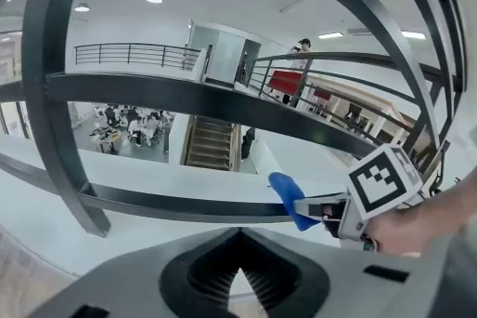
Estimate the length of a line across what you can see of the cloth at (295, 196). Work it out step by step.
Actual span ≈ 4.8 cm
Endpoints: (283, 205), (303, 192)
Apparent span = √((303 - 283)² + (205 - 192)²) = 24 px
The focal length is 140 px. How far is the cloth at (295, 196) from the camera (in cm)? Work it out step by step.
Distance = focal length · actual span / apparent span = 140 · 4.8 / 24 = 28.0 cm
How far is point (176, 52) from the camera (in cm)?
453.0
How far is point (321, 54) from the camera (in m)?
1.230
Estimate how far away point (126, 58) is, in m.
4.099
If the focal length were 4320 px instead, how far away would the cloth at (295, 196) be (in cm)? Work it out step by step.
Distance = focal length · actual span / apparent span = 4320 · 4.8 / 24 = 864.0 cm
